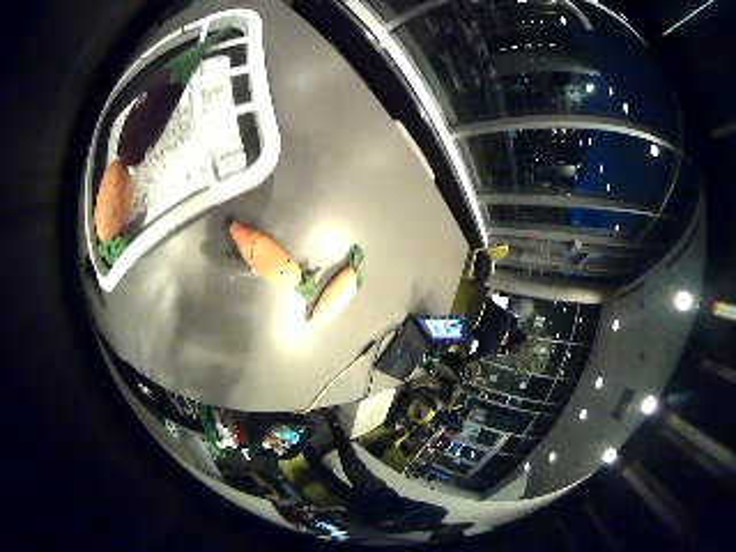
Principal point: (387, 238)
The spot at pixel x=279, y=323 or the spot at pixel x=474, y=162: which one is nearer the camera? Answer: the spot at pixel x=279, y=323
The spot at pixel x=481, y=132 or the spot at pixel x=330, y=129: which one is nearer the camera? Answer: the spot at pixel x=330, y=129
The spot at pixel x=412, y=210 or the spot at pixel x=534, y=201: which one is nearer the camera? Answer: the spot at pixel x=412, y=210
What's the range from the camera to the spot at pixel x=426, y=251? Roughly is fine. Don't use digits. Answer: seventy-three centimetres
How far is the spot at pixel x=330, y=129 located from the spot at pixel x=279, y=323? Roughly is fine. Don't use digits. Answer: forty-five centimetres
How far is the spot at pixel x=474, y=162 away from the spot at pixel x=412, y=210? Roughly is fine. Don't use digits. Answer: two hundred thirty-six centimetres
